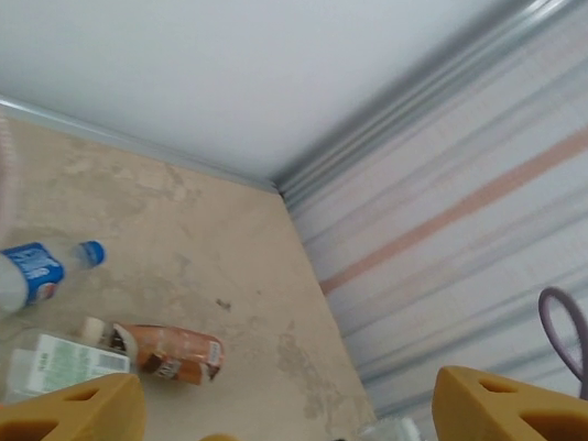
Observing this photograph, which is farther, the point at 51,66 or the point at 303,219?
the point at 303,219

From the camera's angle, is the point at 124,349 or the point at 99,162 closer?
the point at 124,349

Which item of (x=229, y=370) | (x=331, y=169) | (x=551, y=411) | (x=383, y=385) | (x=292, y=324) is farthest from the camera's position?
(x=331, y=169)

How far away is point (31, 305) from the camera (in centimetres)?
40.8

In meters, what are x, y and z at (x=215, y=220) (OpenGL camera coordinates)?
(-0.141, 0.000, -0.768)

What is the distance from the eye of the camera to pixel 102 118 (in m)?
0.727

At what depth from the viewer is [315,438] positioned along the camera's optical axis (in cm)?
66.2

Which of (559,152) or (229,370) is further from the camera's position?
(559,152)

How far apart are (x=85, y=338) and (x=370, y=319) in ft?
2.104

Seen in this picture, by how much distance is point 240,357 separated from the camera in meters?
0.628

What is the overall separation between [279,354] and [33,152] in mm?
467

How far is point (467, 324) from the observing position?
32.72 inches

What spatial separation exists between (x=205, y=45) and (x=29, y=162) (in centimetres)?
32.1

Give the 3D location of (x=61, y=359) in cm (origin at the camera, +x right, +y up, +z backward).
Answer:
(-21.6, -12.9, -38.6)

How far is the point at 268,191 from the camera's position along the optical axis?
990mm

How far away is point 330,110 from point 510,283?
50.8cm

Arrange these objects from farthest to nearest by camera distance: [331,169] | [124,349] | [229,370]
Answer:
[331,169]
[229,370]
[124,349]

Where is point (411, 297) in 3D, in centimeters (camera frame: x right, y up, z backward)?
(24.3, -16.0, -89.6)

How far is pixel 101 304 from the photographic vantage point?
49.7 cm

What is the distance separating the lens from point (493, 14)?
87.2cm

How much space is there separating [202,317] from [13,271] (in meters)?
0.280

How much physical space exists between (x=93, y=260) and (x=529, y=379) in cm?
74.6

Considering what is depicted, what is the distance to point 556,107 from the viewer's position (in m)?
0.794
